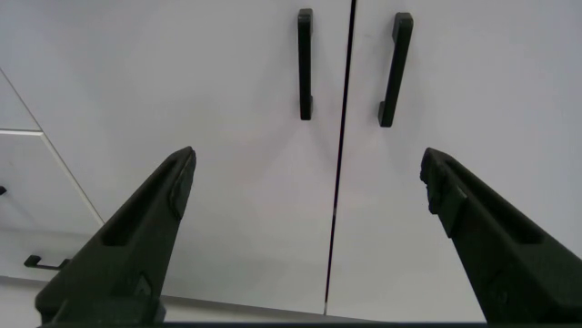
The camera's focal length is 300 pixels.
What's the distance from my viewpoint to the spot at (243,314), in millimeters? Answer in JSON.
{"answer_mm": 649}
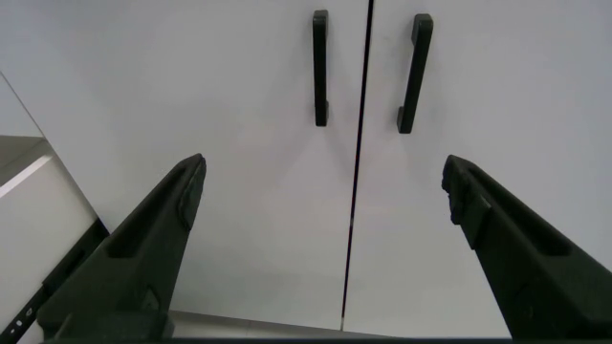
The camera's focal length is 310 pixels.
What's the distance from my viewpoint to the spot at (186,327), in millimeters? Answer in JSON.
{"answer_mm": 658}
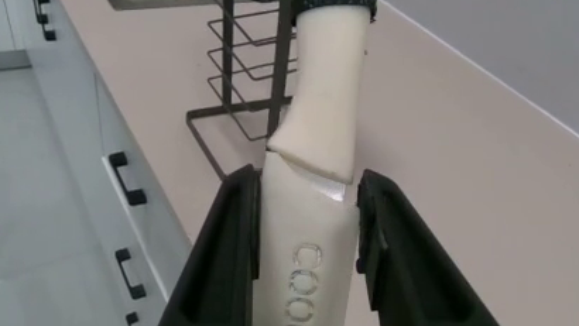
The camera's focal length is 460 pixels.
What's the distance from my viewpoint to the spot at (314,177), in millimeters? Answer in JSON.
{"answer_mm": 111}
